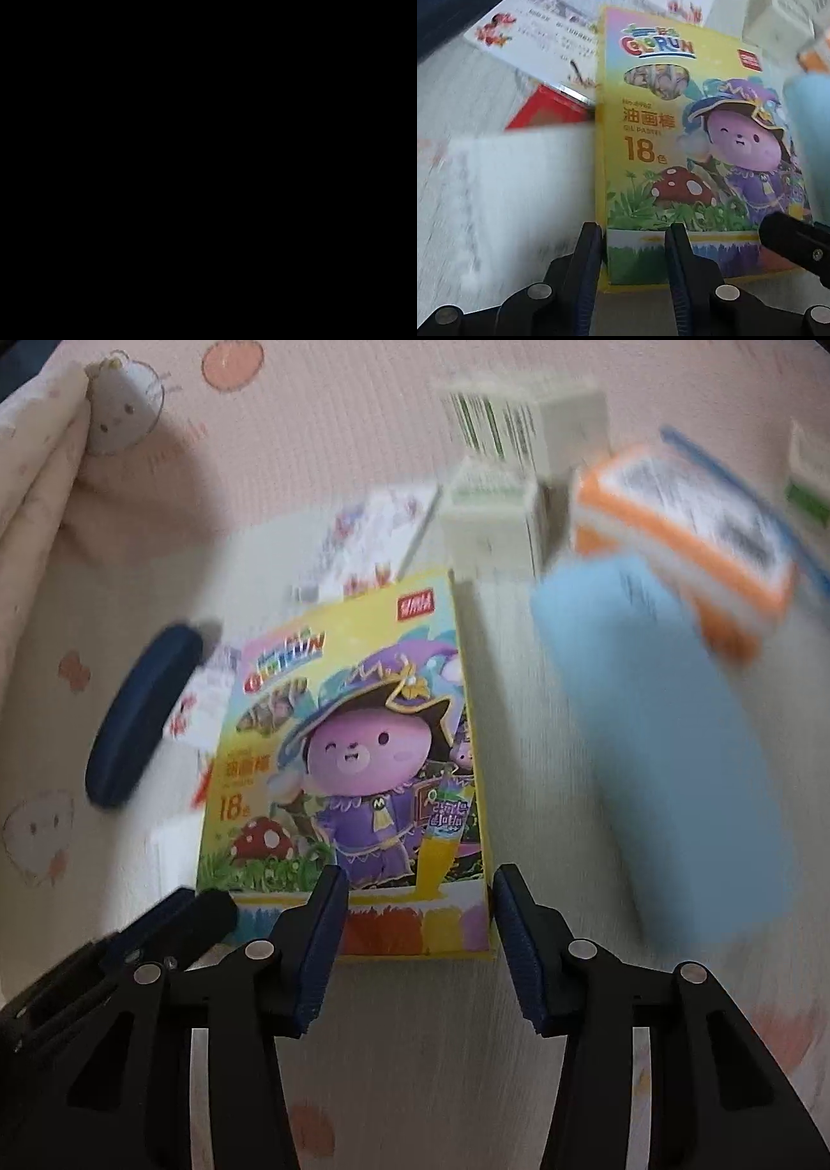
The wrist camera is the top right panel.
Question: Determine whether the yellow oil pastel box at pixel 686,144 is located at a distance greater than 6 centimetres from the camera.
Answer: Yep.

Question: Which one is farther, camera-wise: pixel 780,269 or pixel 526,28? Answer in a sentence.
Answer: Of pixel 780,269 and pixel 526,28, the one with the larger depth is pixel 526,28.

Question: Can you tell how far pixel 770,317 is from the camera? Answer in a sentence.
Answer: Pixel 770,317 has a depth from the camera of 6.9 centimetres.

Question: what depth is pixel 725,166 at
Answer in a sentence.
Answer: Along the camera's viewing axis, pixel 725,166 is 16.2 centimetres out.

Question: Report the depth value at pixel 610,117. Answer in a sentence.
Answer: As far as I can tell, pixel 610,117 is 15.6 centimetres from the camera.

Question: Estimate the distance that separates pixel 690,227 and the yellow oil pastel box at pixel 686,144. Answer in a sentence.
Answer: The estimated distance from the yellow oil pastel box at pixel 686,144 to pixel 690,227 is 4.4 centimetres.

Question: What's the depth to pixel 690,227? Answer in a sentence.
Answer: Seen from the camera, pixel 690,227 lies at a depth of 14.3 centimetres.

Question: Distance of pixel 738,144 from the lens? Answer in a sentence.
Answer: Relative to the camera, pixel 738,144 sits at a depth of 17.1 centimetres.

